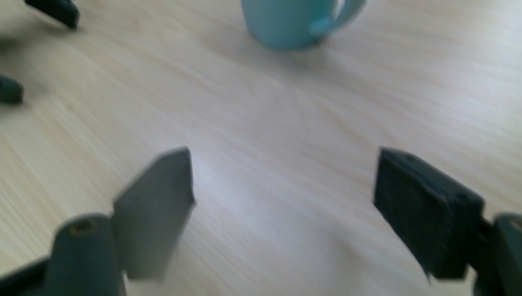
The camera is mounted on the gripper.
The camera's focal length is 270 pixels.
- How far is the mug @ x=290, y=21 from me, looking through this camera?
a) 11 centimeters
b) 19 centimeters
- b)
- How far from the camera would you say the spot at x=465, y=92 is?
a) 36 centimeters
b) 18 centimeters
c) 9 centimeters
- b)
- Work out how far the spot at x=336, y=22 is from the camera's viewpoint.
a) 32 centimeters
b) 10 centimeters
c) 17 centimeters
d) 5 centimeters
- c)
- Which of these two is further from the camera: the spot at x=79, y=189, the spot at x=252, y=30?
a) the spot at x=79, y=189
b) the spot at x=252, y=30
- b)
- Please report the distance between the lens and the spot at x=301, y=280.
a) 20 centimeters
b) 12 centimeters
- b)
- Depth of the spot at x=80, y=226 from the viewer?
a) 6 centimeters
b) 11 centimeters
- a)
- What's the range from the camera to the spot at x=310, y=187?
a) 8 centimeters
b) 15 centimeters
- b)
